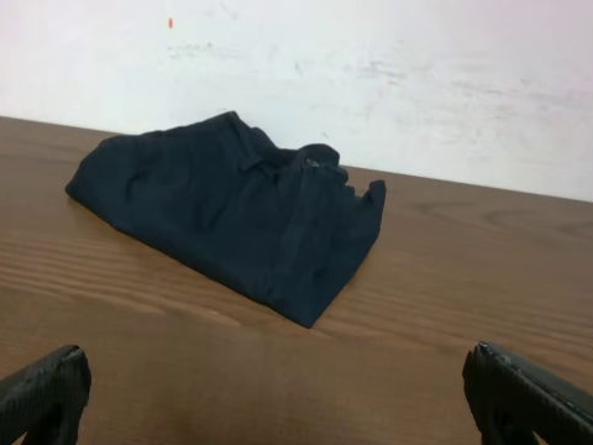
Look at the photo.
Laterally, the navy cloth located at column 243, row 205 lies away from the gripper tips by 4 cm left.
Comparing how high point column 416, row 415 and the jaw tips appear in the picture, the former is lower.
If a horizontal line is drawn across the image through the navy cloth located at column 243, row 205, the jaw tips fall below it.
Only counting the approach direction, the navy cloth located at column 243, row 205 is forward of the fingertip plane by 33 cm.
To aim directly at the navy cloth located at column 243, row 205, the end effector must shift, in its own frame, down.
